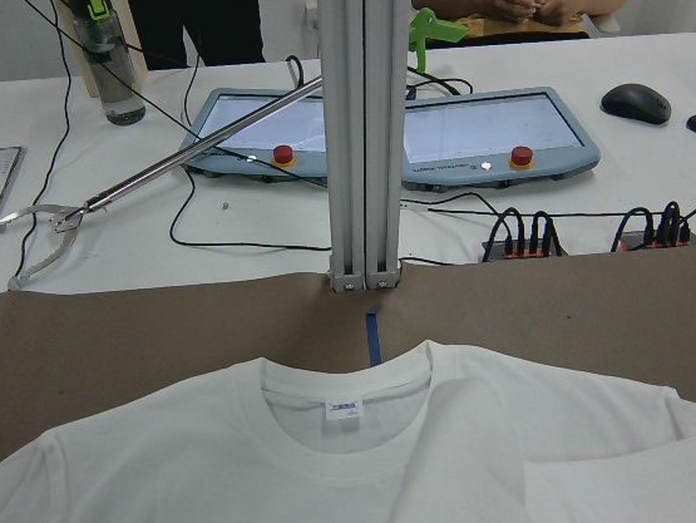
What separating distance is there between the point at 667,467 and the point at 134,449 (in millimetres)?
413

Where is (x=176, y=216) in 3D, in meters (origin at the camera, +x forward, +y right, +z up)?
(0.827, -0.246, 0.065)

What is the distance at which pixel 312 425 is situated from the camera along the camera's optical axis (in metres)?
0.475

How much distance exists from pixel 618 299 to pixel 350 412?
0.282 meters

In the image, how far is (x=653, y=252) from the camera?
601mm

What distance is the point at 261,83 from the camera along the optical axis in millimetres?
1082

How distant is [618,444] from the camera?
0.456 meters

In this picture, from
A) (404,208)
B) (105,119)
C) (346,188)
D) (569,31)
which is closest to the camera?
(346,188)

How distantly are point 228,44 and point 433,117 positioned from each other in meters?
0.722

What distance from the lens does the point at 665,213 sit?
0.695m

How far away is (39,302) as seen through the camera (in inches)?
22.57

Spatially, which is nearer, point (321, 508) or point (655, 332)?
point (321, 508)

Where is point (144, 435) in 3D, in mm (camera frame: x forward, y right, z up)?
(472, -166, -142)

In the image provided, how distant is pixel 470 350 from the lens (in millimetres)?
520

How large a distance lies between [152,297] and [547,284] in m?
0.392

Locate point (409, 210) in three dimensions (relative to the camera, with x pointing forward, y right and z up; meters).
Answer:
(0.819, 0.087, 0.073)

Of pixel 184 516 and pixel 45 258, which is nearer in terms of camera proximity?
pixel 184 516

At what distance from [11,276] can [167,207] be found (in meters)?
0.221

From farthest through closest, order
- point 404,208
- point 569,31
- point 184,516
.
point 569,31 > point 404,208 > point 184,516

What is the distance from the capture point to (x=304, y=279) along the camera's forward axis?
0.588 m

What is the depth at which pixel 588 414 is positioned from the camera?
474 millimetres

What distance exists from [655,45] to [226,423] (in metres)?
1.118
